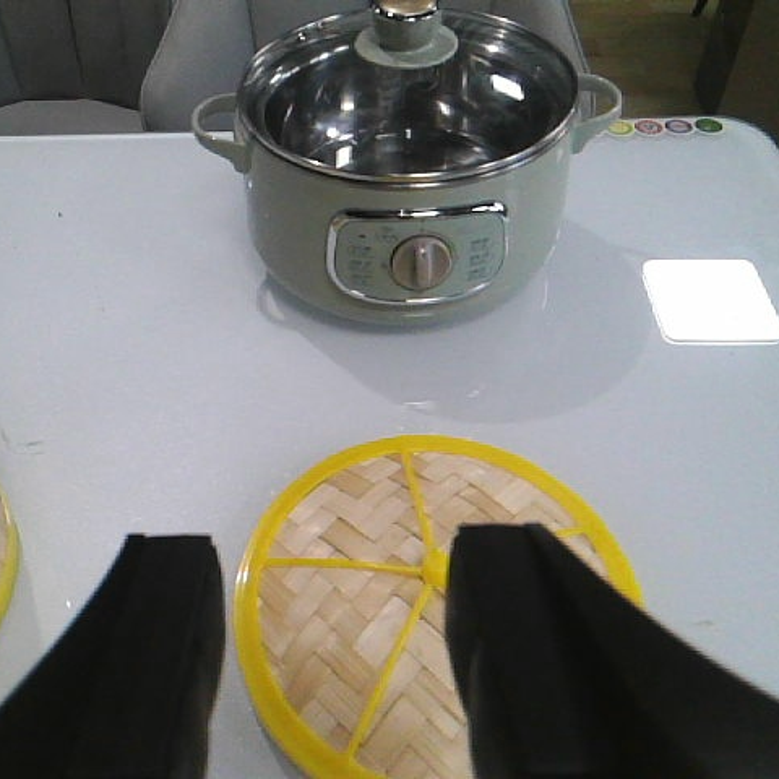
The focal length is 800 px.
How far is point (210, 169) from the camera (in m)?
0.77
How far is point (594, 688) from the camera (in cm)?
8.1
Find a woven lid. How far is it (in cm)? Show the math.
Pixel: (346, 560)
Edges: (274, 739), (538, 467)
Apparent size = sqrt((538 - 274)^2 + (739 - 467)^2) = 379 px
Physical size: about 22.1 cm
Depth = focal length * physical size / apparent size = 800 * 22.1 / 379 = 46.6 cm
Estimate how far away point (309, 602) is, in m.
0.43
